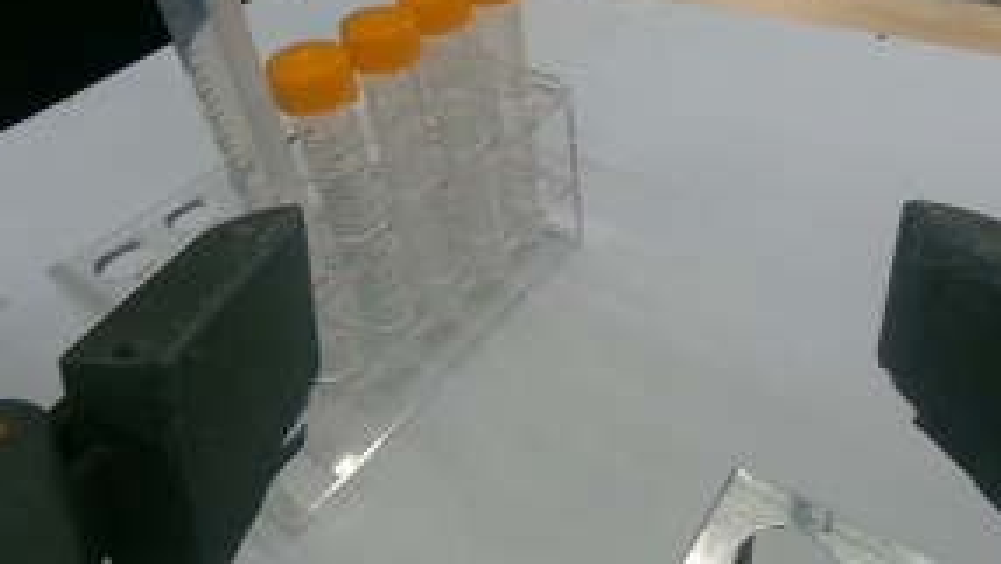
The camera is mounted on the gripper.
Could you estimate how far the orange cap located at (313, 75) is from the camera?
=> 7.3 inches
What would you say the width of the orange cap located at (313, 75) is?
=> 0.8 inches
